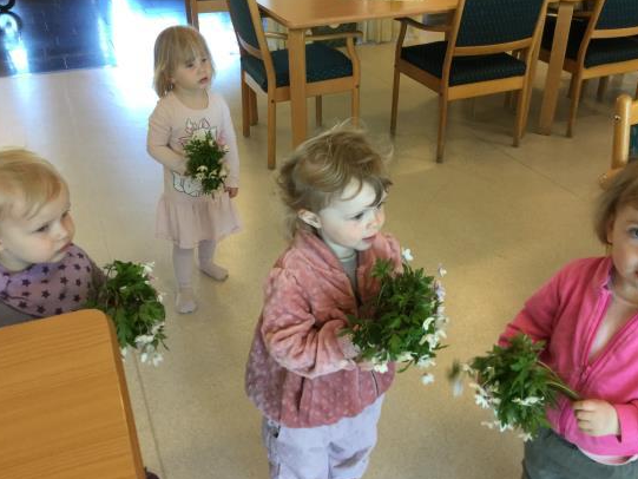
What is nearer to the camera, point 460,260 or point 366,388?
point 366,388

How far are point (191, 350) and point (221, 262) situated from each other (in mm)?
587

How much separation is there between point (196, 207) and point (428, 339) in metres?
1.39

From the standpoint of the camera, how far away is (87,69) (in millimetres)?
5097

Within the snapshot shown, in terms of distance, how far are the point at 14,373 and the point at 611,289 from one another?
41.9 inches

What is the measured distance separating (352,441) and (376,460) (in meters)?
0.38

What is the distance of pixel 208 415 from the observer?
79.5 inches

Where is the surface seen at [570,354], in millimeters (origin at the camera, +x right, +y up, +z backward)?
(516, -236, -1214)

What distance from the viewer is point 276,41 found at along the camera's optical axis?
540 cm

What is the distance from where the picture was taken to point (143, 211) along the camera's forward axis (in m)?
3.14

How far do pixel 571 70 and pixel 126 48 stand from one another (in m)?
3.94

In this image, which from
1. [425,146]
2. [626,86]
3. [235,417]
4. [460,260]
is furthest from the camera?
[626,86]

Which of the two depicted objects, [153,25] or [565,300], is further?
[153,25]

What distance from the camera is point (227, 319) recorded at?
243 centimetres

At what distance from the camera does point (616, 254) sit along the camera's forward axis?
1127 millimetres

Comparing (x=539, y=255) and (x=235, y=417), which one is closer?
(x=235, y=417)

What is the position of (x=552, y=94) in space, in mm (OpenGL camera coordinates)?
(1510, 934, -3841)

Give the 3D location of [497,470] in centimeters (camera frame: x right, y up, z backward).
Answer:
(55, -71, -182)

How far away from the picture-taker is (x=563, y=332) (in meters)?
1.24

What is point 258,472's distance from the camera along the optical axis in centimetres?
183

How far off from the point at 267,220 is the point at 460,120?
183cm

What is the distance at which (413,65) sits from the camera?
148 inches

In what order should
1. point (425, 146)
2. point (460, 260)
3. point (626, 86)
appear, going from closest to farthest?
point (460, 260) < point (425, 146) < point (626, 86)
